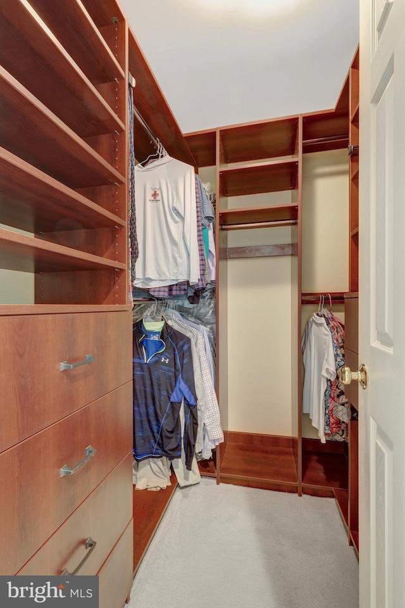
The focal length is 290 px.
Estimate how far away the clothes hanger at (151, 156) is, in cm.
197.4
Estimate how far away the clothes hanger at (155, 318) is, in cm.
202.5
